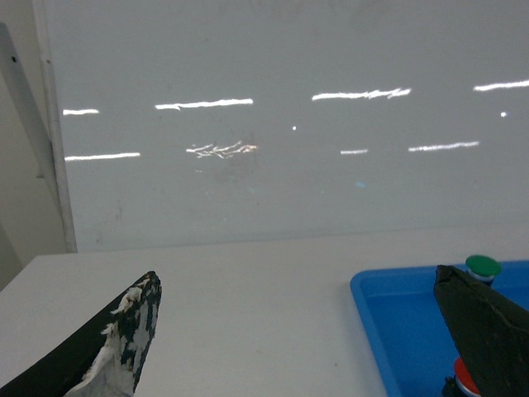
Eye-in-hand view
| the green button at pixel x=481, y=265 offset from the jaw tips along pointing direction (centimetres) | 23.4 |
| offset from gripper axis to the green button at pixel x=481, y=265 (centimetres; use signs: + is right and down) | (+24.7, +19.0) |
